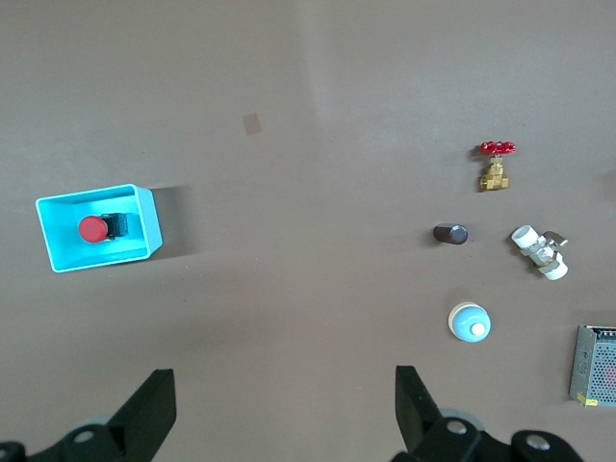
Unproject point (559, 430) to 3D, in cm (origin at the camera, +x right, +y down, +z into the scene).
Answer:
(44.3, 34.8, 65.9)

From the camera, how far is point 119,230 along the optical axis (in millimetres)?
569

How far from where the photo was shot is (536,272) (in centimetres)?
62.1

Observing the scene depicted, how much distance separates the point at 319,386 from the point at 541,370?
0.388m

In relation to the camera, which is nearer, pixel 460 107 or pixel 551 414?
pixel 460 107

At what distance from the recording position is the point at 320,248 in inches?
23.98

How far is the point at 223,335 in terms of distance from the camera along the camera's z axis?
0.623 m

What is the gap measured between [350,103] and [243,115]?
0.549 ft

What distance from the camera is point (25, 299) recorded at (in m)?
0.608

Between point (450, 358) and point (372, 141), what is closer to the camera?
point (372, 141)

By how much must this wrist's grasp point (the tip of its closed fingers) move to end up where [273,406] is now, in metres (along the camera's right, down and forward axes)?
(-0.054, 0.234, 0.477)

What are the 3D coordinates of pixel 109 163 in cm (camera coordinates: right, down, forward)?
(-31.9, -11.4, 58.5)

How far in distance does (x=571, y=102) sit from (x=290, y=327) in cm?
58.0

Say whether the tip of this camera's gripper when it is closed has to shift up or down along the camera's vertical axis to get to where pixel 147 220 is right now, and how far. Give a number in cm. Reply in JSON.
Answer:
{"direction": "up", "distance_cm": 8.3}

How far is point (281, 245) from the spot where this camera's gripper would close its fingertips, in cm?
44.6

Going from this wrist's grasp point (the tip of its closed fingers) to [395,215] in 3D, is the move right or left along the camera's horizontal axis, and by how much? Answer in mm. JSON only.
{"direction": "right", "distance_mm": 146}

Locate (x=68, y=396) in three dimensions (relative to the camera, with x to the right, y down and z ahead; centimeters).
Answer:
(-41.3, 27.5, 63.0)

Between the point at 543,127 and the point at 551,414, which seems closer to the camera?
the point at 543,127

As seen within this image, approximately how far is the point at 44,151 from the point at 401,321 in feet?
2.088

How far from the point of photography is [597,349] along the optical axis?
0.596 meters

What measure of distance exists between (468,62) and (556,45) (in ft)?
0.460

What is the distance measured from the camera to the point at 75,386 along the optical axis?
629 millimetres

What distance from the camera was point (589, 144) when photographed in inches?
23.47

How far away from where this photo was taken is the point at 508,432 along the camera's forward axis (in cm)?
65.7

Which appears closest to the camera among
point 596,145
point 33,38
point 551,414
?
point 33,38

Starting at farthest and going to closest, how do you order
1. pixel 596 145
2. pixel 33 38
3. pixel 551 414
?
pixel 551 414, pixel 596 145, pixel 33 38

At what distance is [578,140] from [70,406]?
0.955 meters
